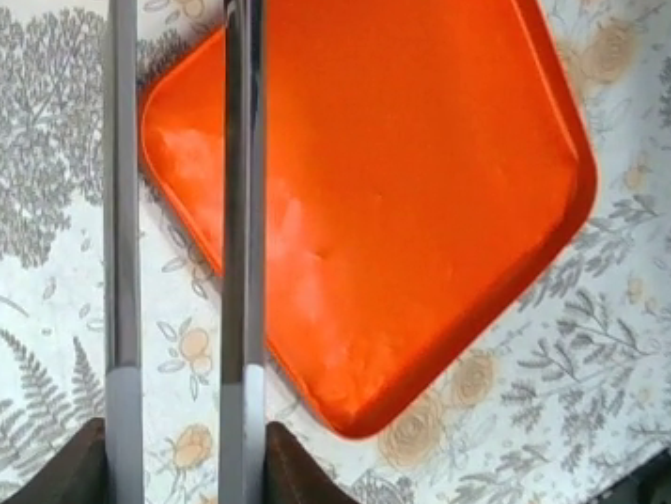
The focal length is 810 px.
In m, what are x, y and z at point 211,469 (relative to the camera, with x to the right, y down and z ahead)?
(-0.052, 0.091, 0.330)

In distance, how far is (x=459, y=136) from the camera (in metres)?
0.38

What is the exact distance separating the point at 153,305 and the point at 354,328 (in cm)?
9.6

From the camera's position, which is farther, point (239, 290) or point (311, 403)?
point (311, 403)

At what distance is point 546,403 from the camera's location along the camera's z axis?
0.45 meters

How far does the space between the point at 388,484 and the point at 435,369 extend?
0.06 meters

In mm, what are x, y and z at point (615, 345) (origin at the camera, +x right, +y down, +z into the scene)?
(152, 53, 473)

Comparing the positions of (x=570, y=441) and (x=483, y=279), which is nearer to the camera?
(x=483, y=279)

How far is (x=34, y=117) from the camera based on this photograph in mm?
268

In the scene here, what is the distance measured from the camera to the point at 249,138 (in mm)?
131

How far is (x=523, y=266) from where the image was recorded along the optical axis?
41.4 cm

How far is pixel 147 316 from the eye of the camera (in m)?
0.30

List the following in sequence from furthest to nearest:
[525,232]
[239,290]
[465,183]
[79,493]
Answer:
1. [525,232]
2. [465,183]
3. [239,290]
4. [79,493]

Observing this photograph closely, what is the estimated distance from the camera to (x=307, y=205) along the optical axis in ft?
1.09

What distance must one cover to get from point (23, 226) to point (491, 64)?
21.9cm

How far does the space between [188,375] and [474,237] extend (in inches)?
5.98

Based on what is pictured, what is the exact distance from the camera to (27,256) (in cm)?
27.2

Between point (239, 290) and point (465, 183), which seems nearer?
point (239, 290)

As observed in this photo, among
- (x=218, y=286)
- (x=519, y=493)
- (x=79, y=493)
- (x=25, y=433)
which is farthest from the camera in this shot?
(x=519, y=493)

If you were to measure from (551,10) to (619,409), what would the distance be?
226 millimetres

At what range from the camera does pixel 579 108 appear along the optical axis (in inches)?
16.70

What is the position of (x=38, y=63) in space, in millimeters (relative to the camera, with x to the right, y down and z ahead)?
(-100, -64, 266)

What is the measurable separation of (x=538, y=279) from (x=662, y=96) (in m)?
0.12
